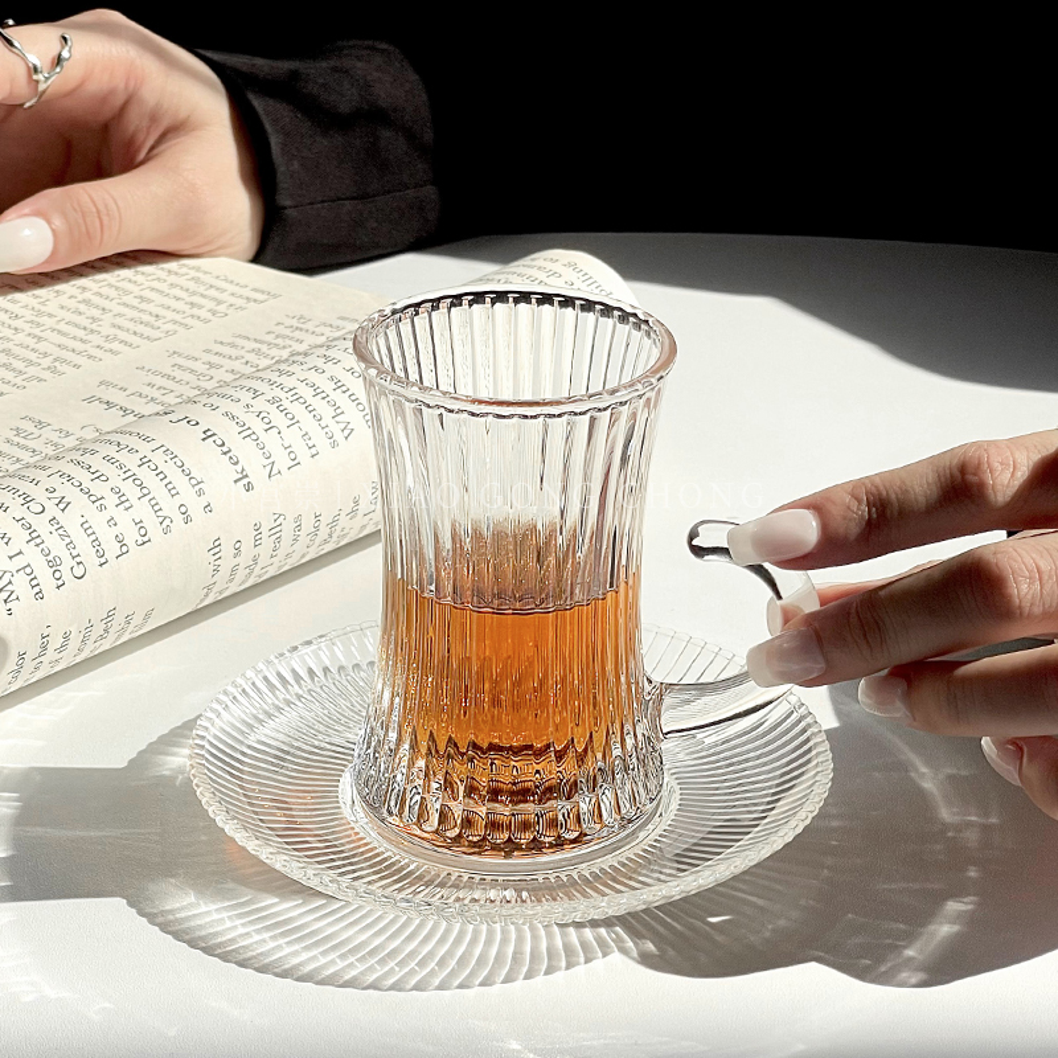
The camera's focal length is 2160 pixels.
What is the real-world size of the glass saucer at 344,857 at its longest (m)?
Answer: That's around 0.121 m.
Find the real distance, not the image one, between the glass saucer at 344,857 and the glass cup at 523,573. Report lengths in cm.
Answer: approx 6.2 cm
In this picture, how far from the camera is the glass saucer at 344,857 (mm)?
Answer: It's 401 mm away.
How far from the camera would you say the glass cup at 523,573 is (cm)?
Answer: Looks like 40.4 cm.
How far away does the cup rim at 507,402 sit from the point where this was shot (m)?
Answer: It's roughly 0.377 m from the lens.
